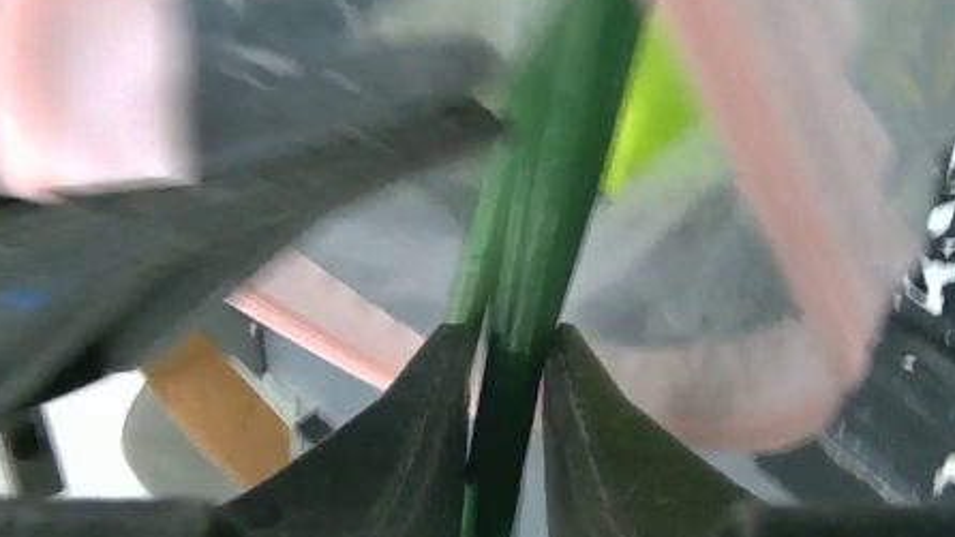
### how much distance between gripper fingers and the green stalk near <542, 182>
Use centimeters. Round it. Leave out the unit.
4

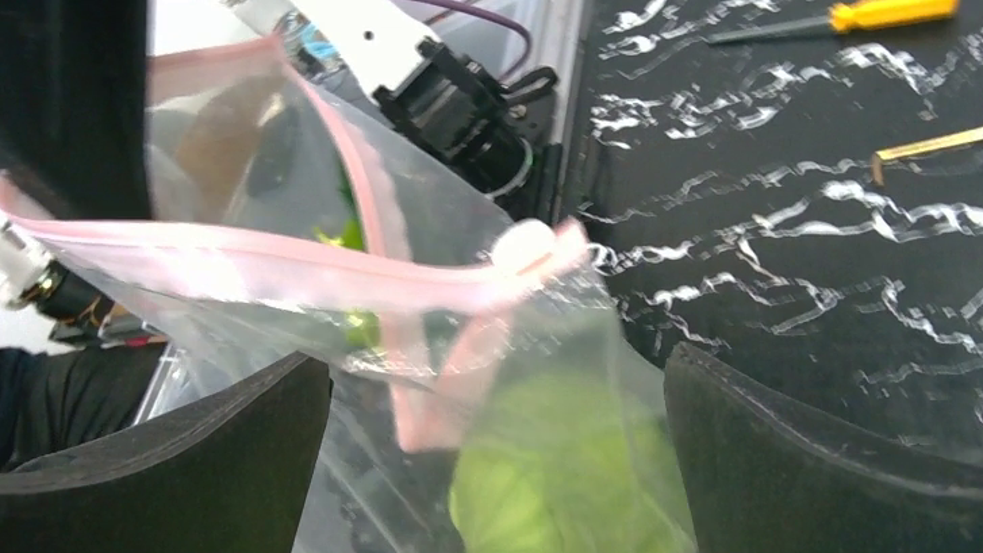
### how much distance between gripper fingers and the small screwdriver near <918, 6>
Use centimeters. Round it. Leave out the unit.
39

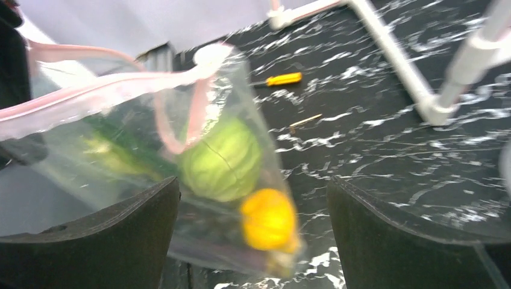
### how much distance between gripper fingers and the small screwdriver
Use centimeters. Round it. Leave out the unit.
43

